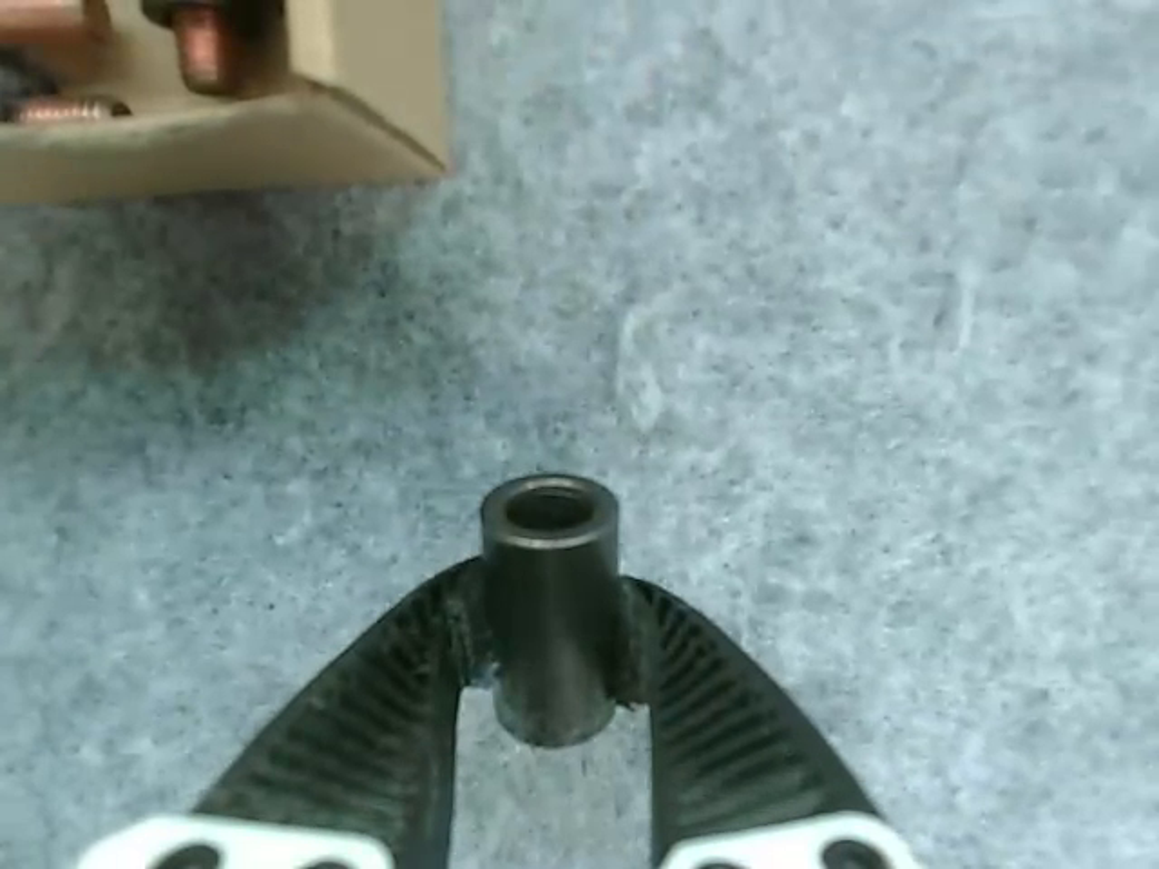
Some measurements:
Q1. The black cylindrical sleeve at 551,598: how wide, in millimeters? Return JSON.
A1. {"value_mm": 20}

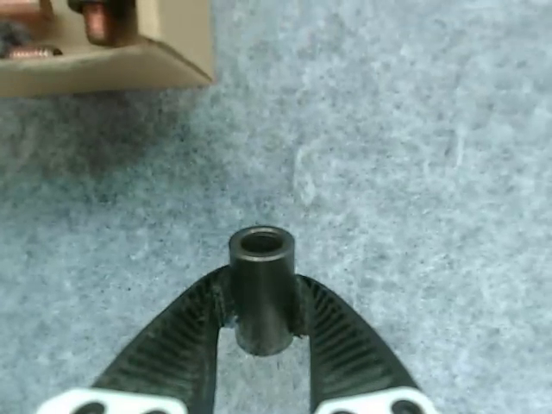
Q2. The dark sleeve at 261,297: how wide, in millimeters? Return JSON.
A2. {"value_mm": 20}

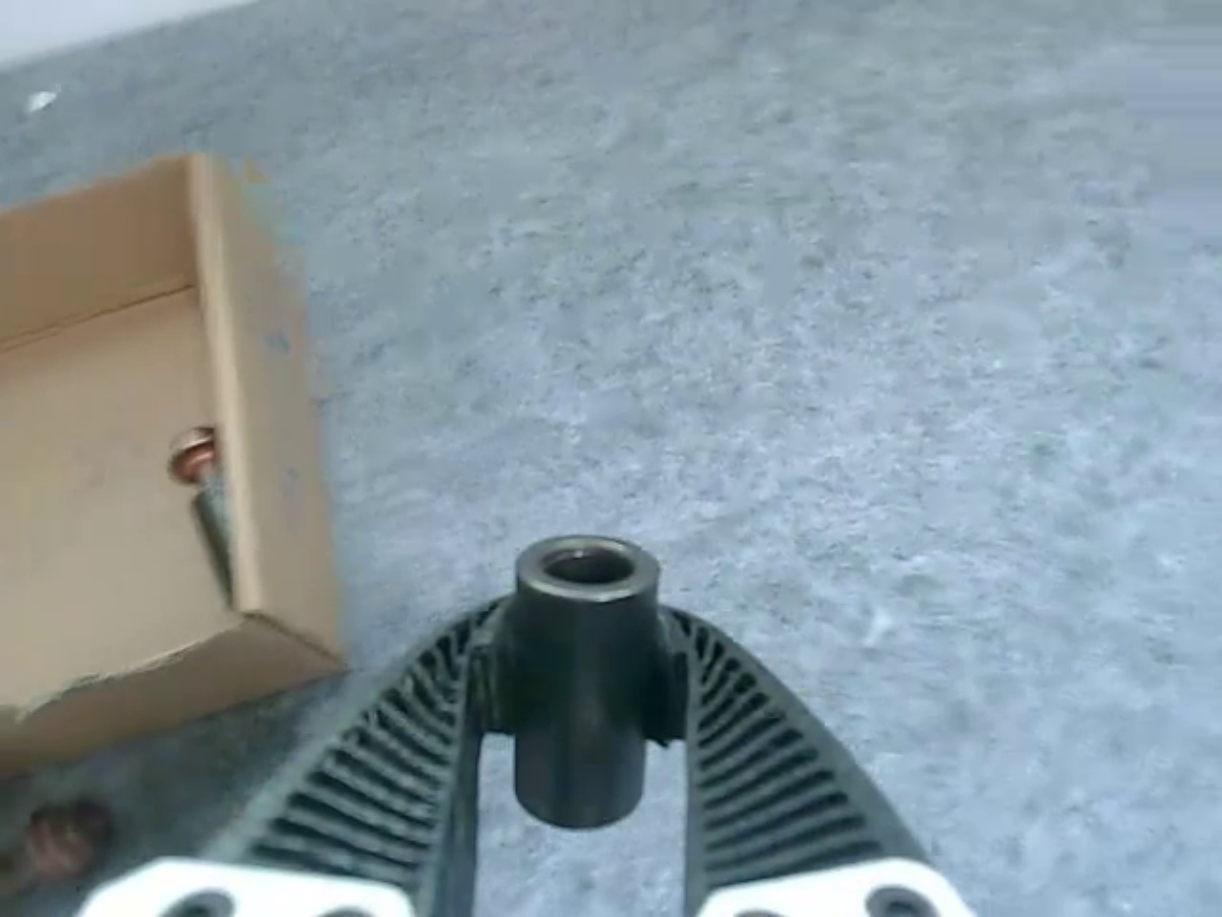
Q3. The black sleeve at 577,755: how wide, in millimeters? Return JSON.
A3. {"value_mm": 24}

